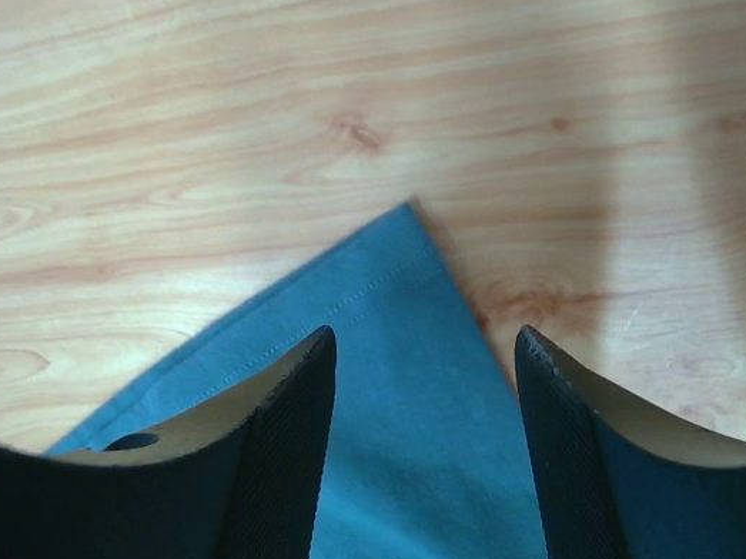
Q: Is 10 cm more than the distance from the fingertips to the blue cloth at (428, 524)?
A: yes
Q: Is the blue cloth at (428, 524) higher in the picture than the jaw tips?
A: no
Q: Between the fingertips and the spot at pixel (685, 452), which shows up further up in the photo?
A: the fingertips
